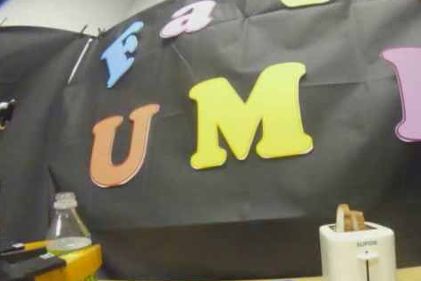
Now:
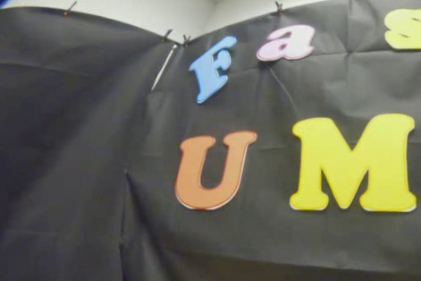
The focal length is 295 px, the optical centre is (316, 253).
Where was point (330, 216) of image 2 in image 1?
[230, 170]
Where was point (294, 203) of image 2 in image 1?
[194, 163]
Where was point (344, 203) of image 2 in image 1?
[241, 154]
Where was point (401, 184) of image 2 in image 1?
[296, 127]
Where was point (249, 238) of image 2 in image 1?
[157, 206]
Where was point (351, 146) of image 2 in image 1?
[244, 98]
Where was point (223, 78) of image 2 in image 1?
[130, 60]
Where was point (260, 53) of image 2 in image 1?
[163, 31]
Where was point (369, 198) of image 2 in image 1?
[265, 145]
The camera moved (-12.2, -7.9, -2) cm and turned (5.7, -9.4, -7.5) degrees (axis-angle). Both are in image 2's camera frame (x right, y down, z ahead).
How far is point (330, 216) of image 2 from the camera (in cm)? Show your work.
In image 1: (230, 170)
Lens distortion: too large to triangulate
Depth by eye ≈ 83.5 cm
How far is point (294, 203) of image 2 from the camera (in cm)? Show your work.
In image 1: (194, 163)
Lens distortion: too large to triangulate
Depth by eye ≈ 87.3 cm
